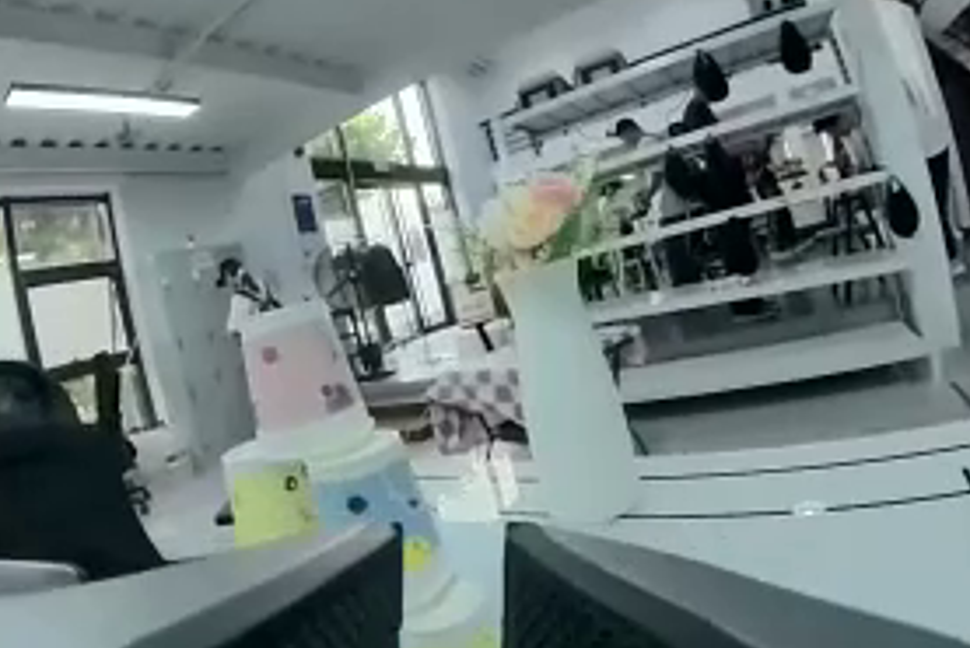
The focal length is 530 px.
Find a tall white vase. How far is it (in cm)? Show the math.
Pixel: (579, 432)
Edge pixels: (525, 403), (614, 385)
Span in pixels = sqrt((614 - 525)^2 + (403 - 385)^2) = 91 px
Real span ≈ 8.2 cm
Distance = focal length * real span / span in pixels = 530 * 8.2 / 91 = 47.8 cm
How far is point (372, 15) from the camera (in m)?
3.396
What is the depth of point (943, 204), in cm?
263.8
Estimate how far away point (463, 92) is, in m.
6.406
